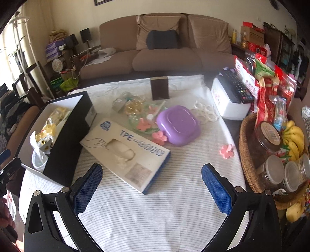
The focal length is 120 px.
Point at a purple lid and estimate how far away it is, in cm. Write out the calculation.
Location: (178, 126)
Edges: (166, 108), (191, 141)
Apparent size = sqrt((191 - 166)^2 + (141 - 108)^2) = 41 px
True size: about 12.3 cm
Distance from the camera = focal length * true size / apparent size = 120 * 12.3 / 41 = 36.0 cm
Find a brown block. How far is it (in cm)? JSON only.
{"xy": [159, 88], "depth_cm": 44.8}
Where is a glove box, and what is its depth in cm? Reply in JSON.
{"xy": [126, 152], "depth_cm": 32.6}
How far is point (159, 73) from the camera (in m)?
1.001
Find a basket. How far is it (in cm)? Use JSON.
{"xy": [245, 155], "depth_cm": 21.2}
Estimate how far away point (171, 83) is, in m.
0.550
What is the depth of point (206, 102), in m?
0.446
